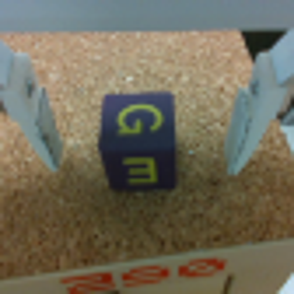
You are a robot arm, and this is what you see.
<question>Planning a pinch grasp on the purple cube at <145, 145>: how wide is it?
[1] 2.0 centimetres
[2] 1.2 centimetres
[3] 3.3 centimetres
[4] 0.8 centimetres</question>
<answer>3</answer>
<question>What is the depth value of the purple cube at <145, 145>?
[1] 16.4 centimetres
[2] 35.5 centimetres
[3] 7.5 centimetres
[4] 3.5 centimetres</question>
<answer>1</answer>
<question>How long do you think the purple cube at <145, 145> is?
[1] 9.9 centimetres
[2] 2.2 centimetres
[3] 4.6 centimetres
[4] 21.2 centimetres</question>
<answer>3</answer>
